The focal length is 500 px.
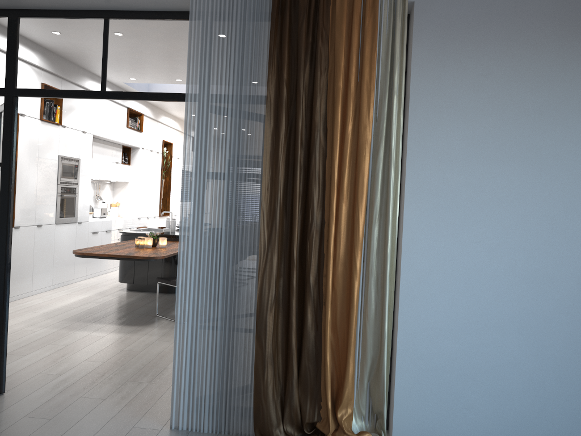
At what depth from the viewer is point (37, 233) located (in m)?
6.90

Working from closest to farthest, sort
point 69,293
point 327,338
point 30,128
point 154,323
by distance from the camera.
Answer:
point 327,338
point 154,323
point 30,128
point 69,293

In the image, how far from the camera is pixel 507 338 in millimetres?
2996

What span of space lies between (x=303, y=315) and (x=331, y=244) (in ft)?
1.51

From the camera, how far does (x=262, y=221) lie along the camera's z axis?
2937 millimetres

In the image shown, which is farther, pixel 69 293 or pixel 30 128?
pixel 69 293

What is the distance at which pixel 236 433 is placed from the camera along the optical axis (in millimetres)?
3108

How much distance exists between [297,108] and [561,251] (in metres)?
1.77

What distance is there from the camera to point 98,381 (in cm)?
387

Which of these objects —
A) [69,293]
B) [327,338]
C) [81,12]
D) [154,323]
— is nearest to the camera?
[327,338]

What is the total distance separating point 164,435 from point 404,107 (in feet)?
8.32

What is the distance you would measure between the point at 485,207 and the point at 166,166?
32.1 ft

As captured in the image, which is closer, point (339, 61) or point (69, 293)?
point (339, 61)

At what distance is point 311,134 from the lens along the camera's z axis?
3.00 metres

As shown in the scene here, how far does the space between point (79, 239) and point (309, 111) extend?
6167 millimetres

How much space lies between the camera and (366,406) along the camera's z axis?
9.89ft

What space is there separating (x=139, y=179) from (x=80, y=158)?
2389 millimetres

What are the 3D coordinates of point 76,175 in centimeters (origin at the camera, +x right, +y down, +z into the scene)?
(-332, -45, 780)

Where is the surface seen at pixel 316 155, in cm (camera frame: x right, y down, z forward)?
(16, -29, 299)

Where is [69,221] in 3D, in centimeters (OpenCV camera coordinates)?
(-337, 25, 767)

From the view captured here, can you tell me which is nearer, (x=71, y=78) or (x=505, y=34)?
(x=505, y=34)

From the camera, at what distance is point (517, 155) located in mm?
2989

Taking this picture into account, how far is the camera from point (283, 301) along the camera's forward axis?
2.99m
